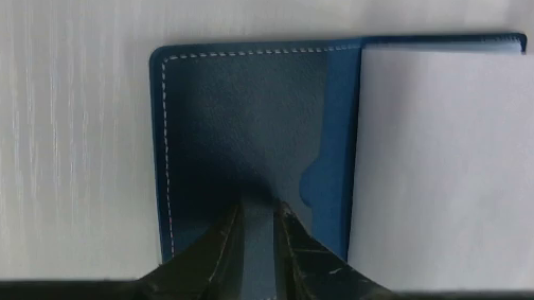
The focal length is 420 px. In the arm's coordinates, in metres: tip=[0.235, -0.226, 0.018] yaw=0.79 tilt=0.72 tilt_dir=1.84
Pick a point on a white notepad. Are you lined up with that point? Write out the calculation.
White notepad: at (456, 123)
Spot straight below the gripper: (253, 209)
Offset right in the picture ≈ 0.061 m
Offset up in the picture ≈ 0.032 m
Picture right, in the arm's axes = (cos(yaw), sin(yaw)) = (cos(0.79), sin(0.79)) = (0.704, 0.710)
Picture up, in the arm's axes = (-sin(yaw), cos(yaw)) = (-0.710, 0.704)
Move = offset right · picture right + offset up · picture up = 0.061 · (0.704, 0.710) + 0.032 · (-0.710, 0.704) = (0.020, 0.066) m
Goal = tip + move = (0.235, -0.226) + (0.020, 0.066) = (0.255, -0.160) m
Length of the move = √(0.020² + 0.066²) = 0.069 m
Lined up (within 0.02 m)? 0.069 ≥ 0.02, so no
